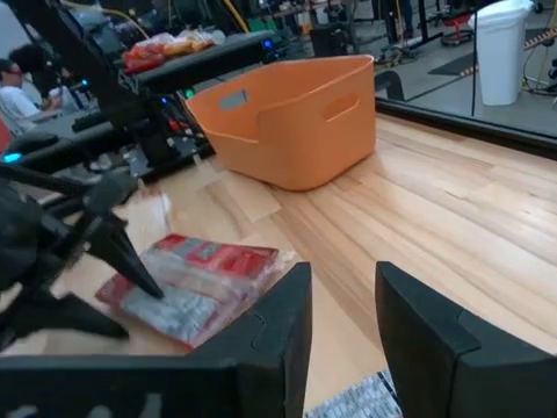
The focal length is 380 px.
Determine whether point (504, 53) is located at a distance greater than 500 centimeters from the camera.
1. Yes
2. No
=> 2
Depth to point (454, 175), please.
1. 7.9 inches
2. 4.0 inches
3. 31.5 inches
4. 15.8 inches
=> 4
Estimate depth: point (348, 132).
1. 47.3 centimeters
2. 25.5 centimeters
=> 1
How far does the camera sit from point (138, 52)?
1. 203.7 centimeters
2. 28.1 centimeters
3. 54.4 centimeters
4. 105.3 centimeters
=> 4
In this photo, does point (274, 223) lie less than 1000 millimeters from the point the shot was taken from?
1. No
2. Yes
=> 2
